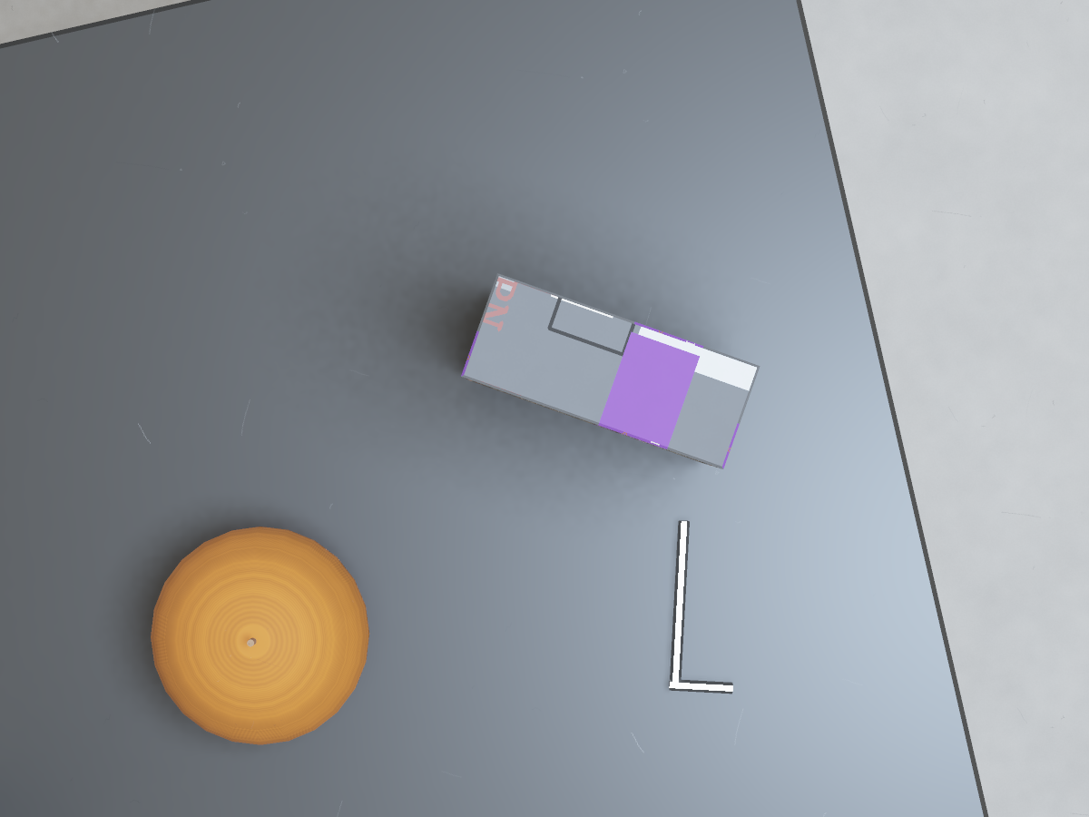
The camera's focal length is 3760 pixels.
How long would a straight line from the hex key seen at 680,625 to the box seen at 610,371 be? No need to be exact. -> 0.2 m
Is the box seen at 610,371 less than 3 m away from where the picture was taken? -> yes
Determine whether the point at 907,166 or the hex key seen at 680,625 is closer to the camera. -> the hex key seen at 680,625
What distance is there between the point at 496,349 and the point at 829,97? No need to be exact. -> 0.9 m
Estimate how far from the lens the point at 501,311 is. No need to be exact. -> 1.2 m
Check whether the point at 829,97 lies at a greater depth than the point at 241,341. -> yes
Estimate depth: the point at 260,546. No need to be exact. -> 1.3 m
